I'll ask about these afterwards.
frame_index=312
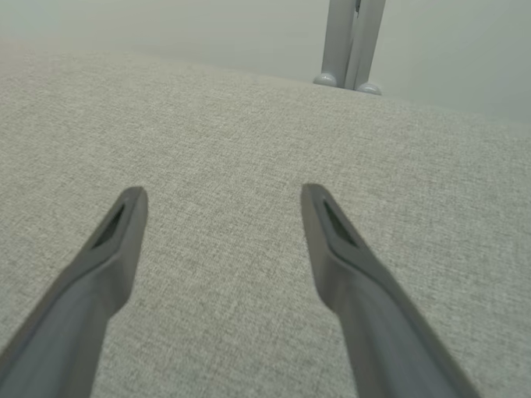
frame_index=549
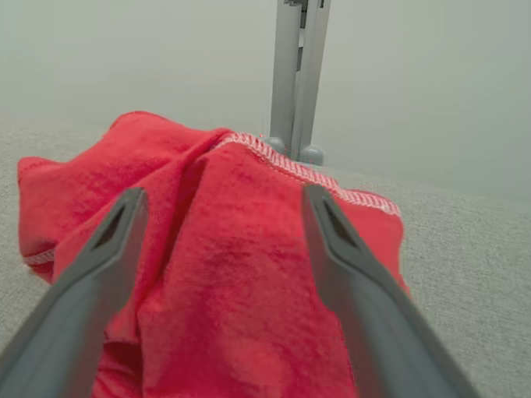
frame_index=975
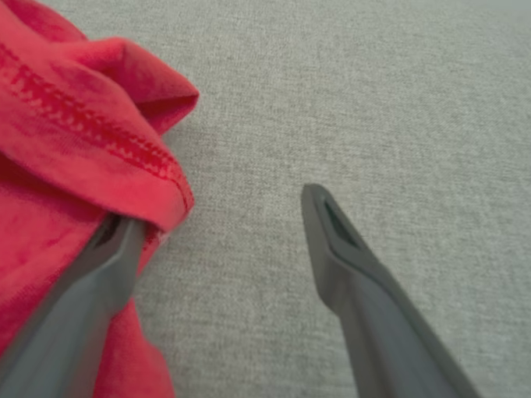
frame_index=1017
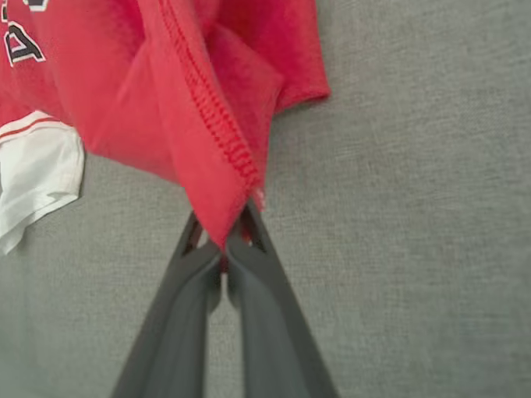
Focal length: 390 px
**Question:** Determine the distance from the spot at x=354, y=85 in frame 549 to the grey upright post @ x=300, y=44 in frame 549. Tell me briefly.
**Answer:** Around 0.109 m.

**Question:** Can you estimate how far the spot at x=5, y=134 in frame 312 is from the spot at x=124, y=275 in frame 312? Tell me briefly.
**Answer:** Somewhere around 0.222 m.

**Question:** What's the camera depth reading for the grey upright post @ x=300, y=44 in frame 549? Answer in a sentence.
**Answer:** I'd say 0.613 m.

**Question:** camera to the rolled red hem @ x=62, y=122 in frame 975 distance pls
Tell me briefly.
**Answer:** Approximately 0.077 m.

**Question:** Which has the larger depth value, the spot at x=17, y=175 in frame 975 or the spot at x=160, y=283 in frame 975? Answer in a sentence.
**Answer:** That would be the spot at x=160, y=283 in frame 975.

